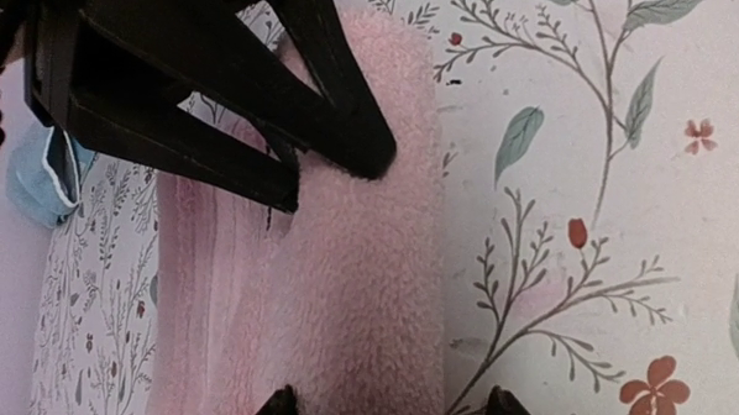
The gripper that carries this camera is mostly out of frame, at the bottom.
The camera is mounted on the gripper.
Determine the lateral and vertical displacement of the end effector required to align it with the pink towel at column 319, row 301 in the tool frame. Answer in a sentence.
Depth aside, aligning with the pink towel at column 319, row 301 needs a move of 1 inch left and 1 inch up.
